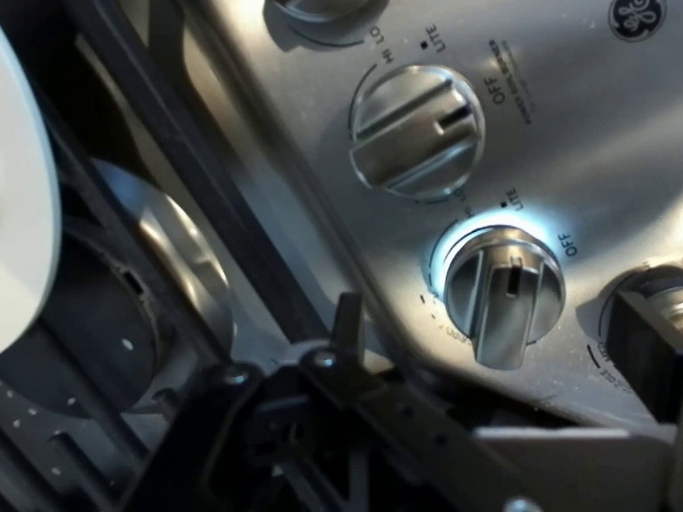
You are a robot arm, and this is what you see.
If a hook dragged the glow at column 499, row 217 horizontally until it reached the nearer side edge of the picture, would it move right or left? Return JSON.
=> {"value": "right"}
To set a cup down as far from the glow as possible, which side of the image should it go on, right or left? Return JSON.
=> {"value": "left"}
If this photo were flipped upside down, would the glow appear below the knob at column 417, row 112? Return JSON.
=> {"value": "no"}
